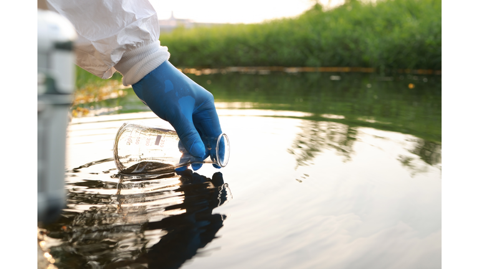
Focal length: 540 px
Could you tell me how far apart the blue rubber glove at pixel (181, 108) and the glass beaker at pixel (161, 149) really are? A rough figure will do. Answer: 59 millimetres.
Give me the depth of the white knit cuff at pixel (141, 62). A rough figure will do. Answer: 670 millimetres.
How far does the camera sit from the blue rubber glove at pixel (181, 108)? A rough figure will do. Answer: 684 millimetres.
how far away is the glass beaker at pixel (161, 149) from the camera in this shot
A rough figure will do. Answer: 689 millimetres.
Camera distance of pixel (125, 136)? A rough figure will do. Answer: 690 millimetres.
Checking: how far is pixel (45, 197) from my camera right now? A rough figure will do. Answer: 373 millimetres.
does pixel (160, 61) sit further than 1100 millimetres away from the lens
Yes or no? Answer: No.
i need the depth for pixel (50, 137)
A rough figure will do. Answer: 368 millimetres.
